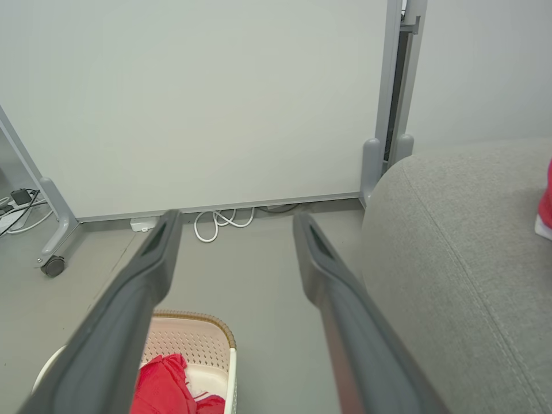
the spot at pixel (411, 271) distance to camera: 34.5 cm
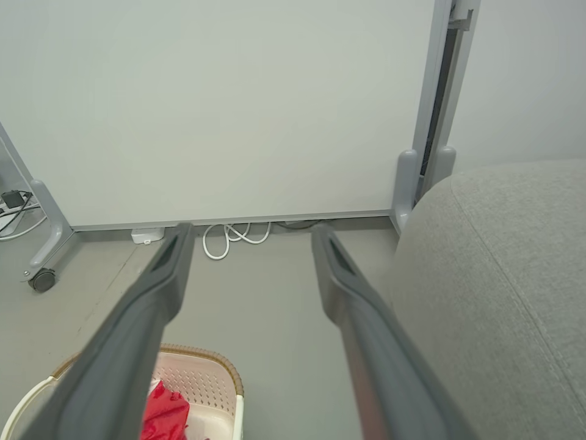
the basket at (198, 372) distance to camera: 44.0 cm
